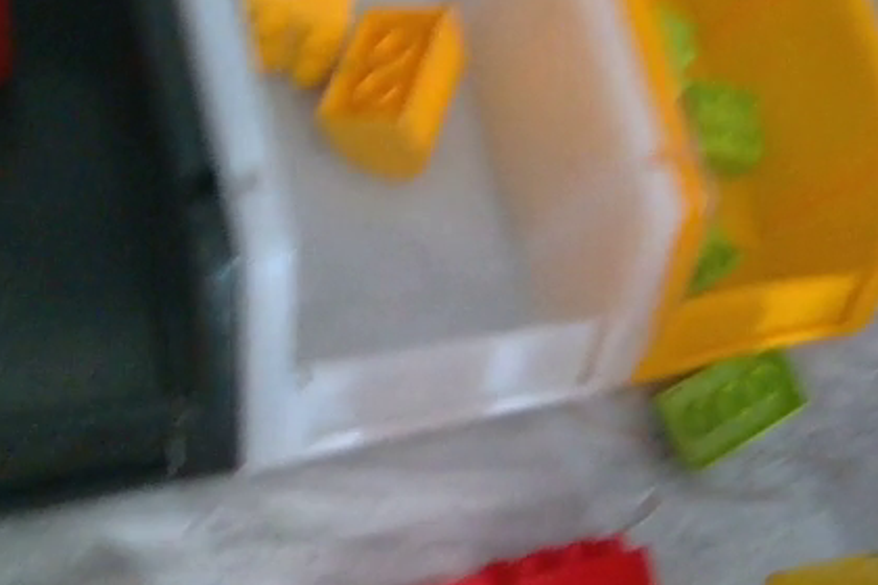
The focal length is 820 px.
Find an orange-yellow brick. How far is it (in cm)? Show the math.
Pixel: (394, 84)
Edges: (362, 166), (420, 7)
Size in pixels = √((420 − 362)² + (166 − 7)²) = 169 px
Real size ≈ 5.3 cm
Depth = focal length × real size / size in pixels = 820 × 5.3 / 169 = 25.7 cm
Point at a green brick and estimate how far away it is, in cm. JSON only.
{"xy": [713, 410], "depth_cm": 30.4}
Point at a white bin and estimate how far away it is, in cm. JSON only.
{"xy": [477, 289], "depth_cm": 28.3}
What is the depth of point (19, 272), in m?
0.22
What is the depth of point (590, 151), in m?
0.24
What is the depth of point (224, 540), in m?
0.23
